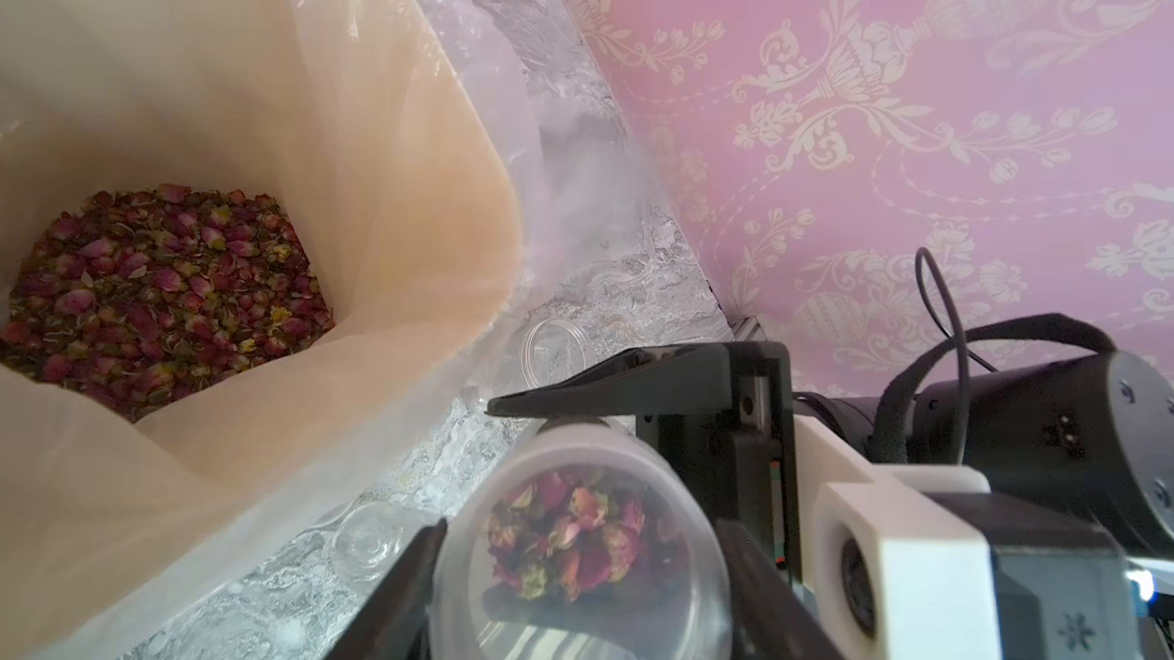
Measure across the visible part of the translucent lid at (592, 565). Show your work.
Actual size ≈ 4.9 cm
Endpoints: (437, 565), (723, 565)
Size in the image = 723 − 437 = 286 px
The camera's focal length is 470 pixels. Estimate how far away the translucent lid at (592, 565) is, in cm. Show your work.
Depth = focal length × actual size / size in the image = 470 × 4.9 / 286 = 8.1 cm
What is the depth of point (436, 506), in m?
0.395
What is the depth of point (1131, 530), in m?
0.133
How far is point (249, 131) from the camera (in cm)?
29.0
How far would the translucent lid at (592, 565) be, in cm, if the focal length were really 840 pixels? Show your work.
Depth = focal length × actual size / size in the image = 840 × 4.9 / 286 = 14.4 cm
